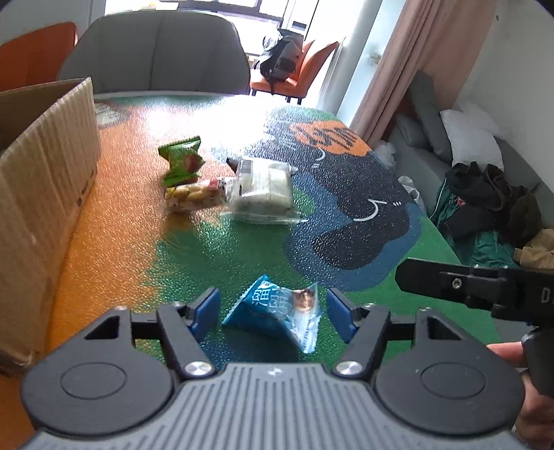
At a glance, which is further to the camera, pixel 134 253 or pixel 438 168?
pixel 438 168

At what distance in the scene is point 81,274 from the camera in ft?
0.47

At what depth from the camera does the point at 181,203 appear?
0.19 meters

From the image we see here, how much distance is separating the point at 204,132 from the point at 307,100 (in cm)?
191.7

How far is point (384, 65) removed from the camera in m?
1.35

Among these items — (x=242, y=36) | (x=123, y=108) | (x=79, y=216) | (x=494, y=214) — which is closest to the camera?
(x=79, y=216)

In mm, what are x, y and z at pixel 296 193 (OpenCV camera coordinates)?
(23, -40, 265)

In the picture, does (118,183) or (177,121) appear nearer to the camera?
(118,183)

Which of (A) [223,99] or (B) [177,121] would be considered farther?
(A) [223,99]

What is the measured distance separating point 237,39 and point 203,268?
1.872ft

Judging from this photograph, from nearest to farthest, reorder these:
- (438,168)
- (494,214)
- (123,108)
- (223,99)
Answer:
(123,108) < (223,99) < (494,214) < (438,168)

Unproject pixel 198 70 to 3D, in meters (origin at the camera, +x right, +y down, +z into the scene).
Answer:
(-0.180, -0.381, 0.500)

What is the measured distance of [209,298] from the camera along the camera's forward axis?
116mm

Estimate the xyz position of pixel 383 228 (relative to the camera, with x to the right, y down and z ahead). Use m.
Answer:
(0.119, -0.005, 0.267)

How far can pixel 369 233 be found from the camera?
0.25m

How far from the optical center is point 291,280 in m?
0.19

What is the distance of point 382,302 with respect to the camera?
7.79 inches

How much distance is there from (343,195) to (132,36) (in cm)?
61.1

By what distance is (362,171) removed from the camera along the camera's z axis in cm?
34.3

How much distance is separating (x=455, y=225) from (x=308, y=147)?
1.31 m

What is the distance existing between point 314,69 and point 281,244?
1782mm

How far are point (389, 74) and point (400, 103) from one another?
313 mm

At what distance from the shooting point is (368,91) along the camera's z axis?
1.53m
